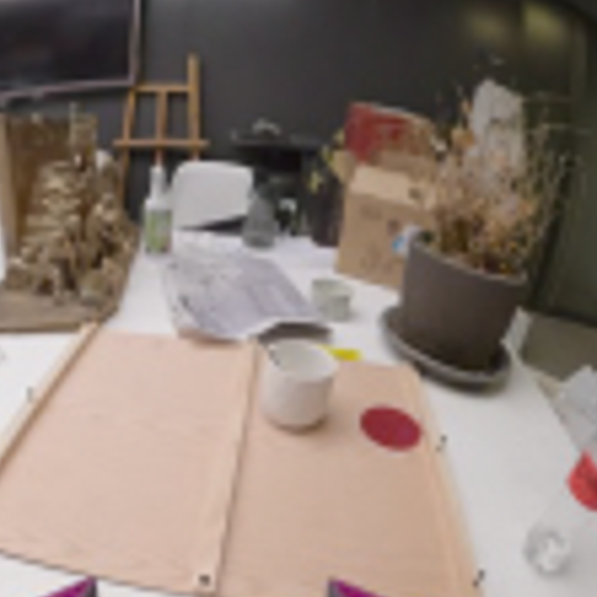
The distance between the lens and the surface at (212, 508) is 43.8 centimetres.
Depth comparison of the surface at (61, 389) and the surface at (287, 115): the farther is the surface at (287, 115).
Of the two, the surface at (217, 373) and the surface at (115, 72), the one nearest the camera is the surface at (217, 373).
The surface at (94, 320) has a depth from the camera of 74.7 centimetres.
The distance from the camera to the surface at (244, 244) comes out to 123.2 centimetres.
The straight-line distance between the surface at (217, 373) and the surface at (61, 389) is 23.1 centimetres.
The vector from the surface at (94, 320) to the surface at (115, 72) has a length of 214.4 centimetres.
